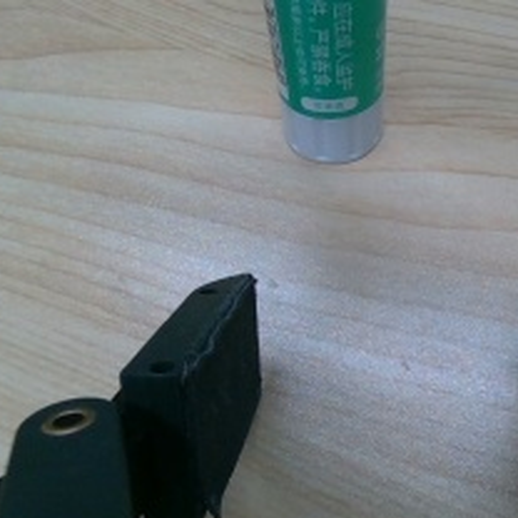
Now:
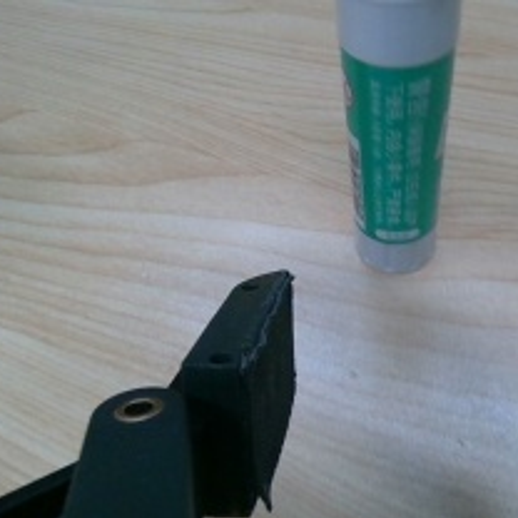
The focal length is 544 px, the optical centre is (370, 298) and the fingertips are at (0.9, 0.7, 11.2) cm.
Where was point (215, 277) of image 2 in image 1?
[104, 167]
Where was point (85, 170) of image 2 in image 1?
out of view
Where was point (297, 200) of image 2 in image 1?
[214, 79]
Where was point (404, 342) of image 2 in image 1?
[340, 245]
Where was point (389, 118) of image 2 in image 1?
out of view
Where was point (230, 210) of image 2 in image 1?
[128, 89]
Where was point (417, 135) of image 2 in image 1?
out of view
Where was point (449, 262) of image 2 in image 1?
[399, 151]
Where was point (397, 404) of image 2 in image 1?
[326, 319]
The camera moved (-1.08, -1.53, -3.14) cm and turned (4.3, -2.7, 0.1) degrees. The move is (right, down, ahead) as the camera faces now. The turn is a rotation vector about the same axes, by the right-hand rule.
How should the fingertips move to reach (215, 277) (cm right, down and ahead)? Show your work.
Same point in image 1: (104, 167)
Lens distortion: small
With the camera's turn undone = (104, 167) rotated by (-4.3, 2.7, -0.1) degrees = (139, 212)
Disparity in x = 139 - 215 = -76 px
Pixels from centre = 139 - 370 = -231 px
Depth = (focal length · move right - pixels from centre · move ahead) / disparity = (544 · (-1.08) - (-231) · (-3.14)) / (-76) = (-587.52 - 725.34) / (-76) = -1312.86 / (-76) = 17.3 cm
Right of the camera = (x - centre x) · depth / focal length = (215 - 370) · 17.3 / 544 = -4.9 cm
Down from the camera = (y - centre y) · depth / focal length = (277 - 298) · 17.3 / 544 = -0.7 cm
Offset = (right, down, depth) - fingertips = (-4.9, -0.7, 17.3) - (0.9, 0.7, 11.2) = (-5.8, -1.4, 6.1) cm
Between the fingers? no
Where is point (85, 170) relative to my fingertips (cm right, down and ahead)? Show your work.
Same point in image 1: out of view, so can't triangulate
Depth by eye ≈ 19.8 cm
Right of the camera = (x - centre x) · depth / focal length = (85 - 370) · 19.8 / 544 = -10.4 cm
Down from the camera = (y - centre y) · depth / focal length = (170 - 298) · 19.8 / 544 = -4.7 cm
Offset = (right, down, depth) - fingertips = (-10.4, -4.7, 19.8) - (0.9, 0.7, 11.2) = (-11.3, -5.4, 8.6) cm
Between the fingers? no
